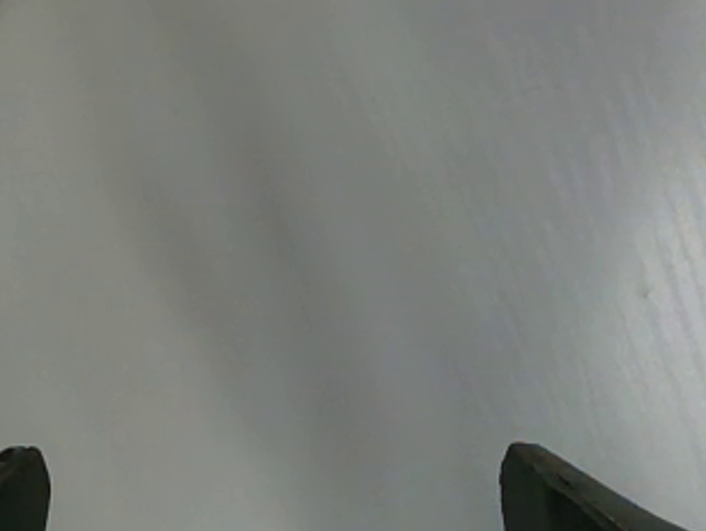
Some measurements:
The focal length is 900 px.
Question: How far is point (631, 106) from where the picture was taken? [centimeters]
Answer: That's 24.0 cm.

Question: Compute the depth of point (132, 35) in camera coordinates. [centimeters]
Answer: Its depth is about 26.2 cm.

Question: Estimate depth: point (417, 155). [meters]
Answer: About 0.254 m from the camera.

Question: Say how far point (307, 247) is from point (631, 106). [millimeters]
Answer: They're about 94 mm apart.

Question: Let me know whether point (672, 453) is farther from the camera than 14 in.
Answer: No

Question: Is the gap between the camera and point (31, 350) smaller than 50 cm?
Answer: Yes

